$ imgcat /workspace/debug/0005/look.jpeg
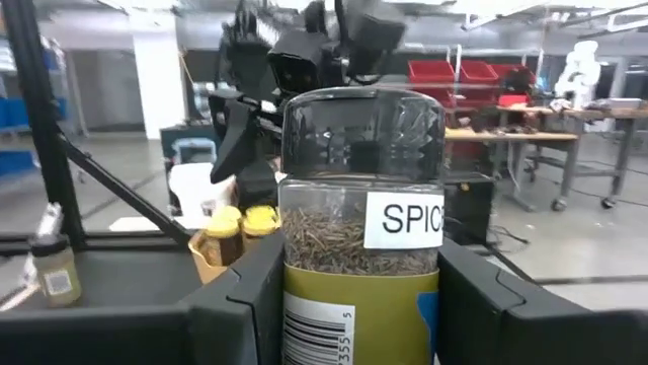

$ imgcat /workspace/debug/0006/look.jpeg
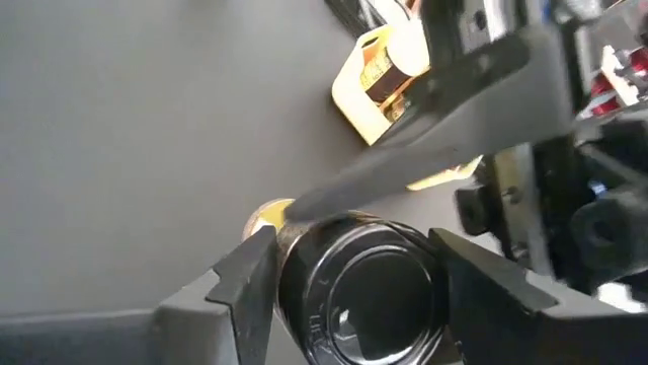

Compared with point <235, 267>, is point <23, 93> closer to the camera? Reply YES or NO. NO.
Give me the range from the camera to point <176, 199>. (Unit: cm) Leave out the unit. 27.1
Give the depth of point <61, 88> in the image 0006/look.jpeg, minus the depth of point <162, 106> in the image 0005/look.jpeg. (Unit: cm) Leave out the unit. -415.7
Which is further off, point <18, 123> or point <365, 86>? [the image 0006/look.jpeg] point <365, 86>
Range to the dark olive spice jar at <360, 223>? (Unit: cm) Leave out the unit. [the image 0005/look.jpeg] 7.6
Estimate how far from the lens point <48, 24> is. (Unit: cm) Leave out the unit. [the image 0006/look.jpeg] 26.7
